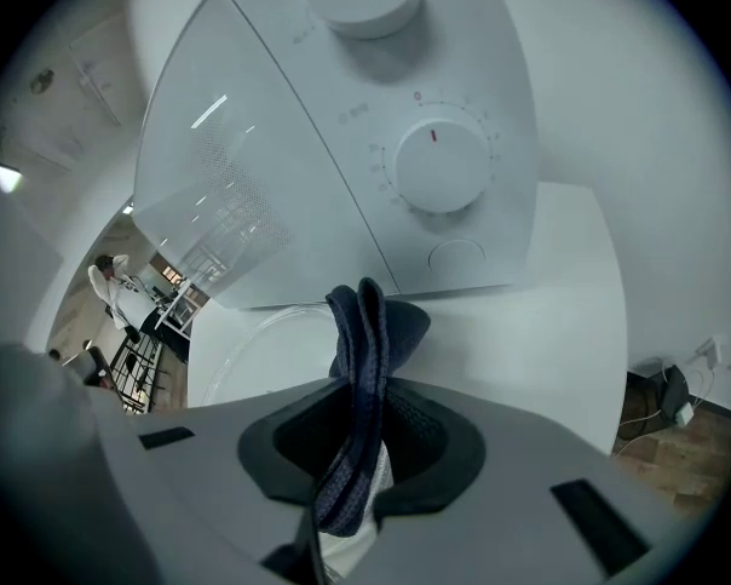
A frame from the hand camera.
### In this picture, how far from the camera is point 443,328 in cm? Return JSON.
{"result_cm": 14.2}

### Looking at this photo, is point 234,210 or point 496,206 farther from where the picture was taken? Return JSON.
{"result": "point 234,210"}

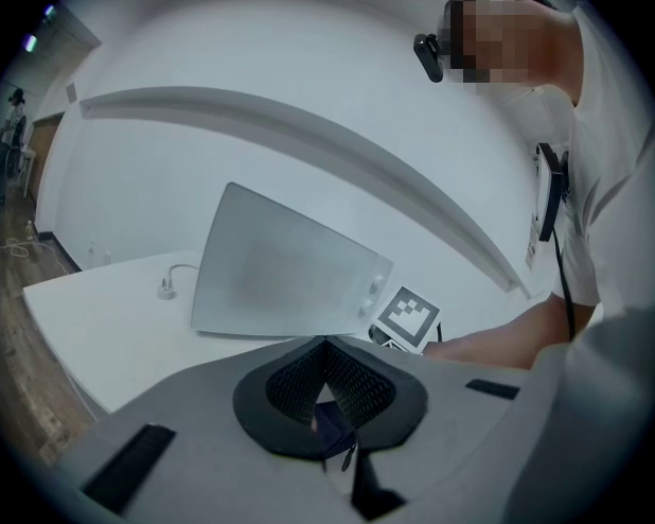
### In this picture, how far from the camera is point 338,284 in cm? Return JSON.
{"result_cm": 35.8}

### Looking at this photo, is point 374,265 or point 308,248 farther from where the picture was taken? Return JSON.
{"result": "point 374,265"}

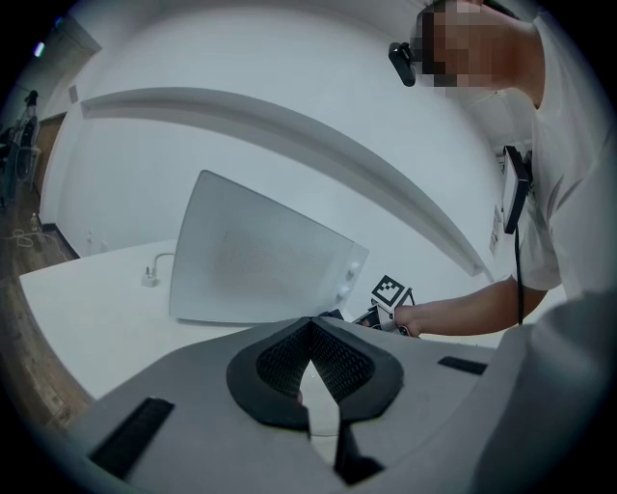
### In this picture, how far from the camera is point 245,173 in cm? Return JSON.
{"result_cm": 66.6}

### Looking at this photo, is point 266,211 or point 304,284 farther from where the picture was taken? Return JSON.
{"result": "point 304,284"}

